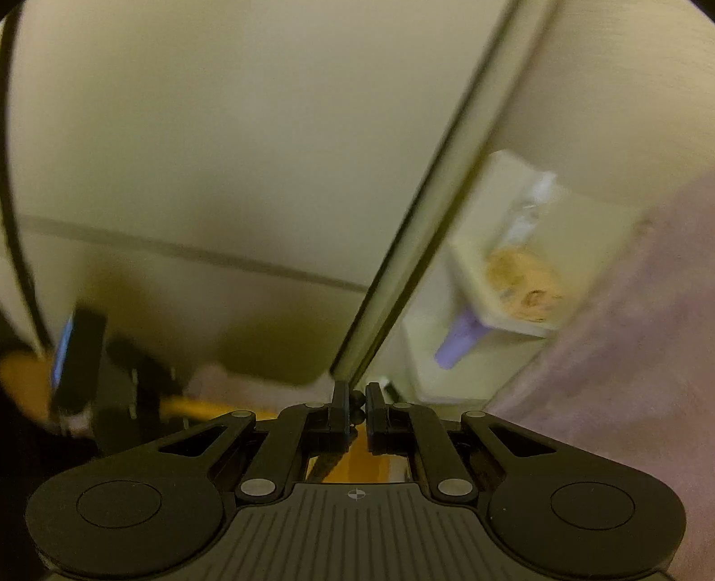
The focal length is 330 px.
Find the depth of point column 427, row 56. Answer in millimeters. 412 mm
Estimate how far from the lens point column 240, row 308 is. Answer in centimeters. 69.2 cm
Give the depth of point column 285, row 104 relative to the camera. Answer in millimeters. 446 mm
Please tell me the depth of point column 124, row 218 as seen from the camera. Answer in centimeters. 51.5 cm
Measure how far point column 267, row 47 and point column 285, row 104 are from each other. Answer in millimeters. 99 mm
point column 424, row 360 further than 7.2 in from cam yep
